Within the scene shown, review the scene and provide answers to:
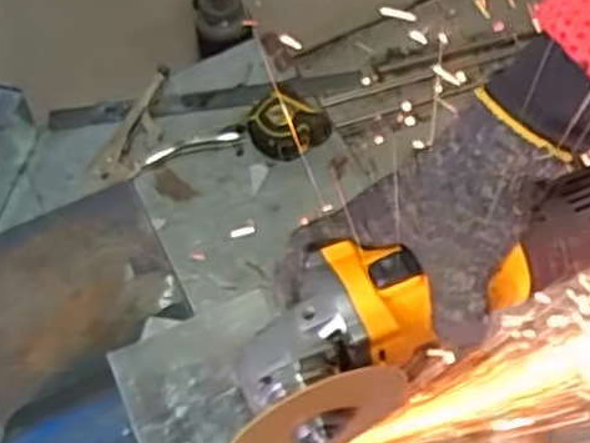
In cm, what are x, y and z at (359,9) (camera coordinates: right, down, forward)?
(12.7, -41.6, 168.3)

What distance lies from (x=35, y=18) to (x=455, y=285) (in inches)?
42.45

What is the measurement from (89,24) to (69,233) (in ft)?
2.695

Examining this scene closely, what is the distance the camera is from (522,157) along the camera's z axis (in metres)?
0.435

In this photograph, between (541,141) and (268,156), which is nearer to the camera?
(541,141)

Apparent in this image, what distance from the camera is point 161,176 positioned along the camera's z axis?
90.3cm

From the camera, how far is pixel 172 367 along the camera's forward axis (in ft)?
1.690

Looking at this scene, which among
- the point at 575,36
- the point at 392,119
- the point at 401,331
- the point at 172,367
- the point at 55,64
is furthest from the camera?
the point at 392,119

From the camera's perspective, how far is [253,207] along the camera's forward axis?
2.895 feet

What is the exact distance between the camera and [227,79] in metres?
0.968

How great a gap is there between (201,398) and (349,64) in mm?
1271

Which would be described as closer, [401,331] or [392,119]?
[401,331]

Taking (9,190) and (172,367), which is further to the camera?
(9,190)

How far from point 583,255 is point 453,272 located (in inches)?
3.90

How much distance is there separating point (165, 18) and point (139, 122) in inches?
22.70

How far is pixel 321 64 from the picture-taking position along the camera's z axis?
166.6 centimetres

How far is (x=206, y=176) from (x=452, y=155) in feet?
1.608

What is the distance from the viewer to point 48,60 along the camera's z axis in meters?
1.391

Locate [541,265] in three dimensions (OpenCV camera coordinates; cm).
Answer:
(13.8, 2.4, 48.0)

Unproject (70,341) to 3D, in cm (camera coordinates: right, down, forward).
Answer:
(-16.0, 8.5, 61.0)

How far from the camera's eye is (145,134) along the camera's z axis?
92.2 cm

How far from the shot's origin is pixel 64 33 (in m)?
1.376

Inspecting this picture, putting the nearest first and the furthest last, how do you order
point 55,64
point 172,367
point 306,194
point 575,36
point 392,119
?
point 575,36 < point 172,367 < point 306,194 < point 55,64 < point 392,119
